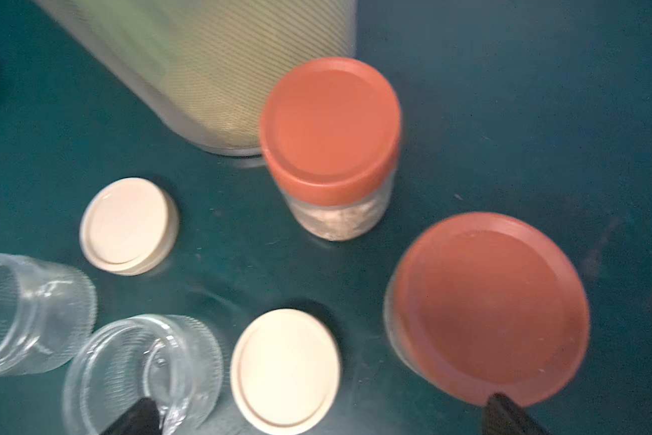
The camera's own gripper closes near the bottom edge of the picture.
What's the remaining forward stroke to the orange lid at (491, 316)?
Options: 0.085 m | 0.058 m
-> 0.058 m
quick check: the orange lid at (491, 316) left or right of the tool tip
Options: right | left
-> right
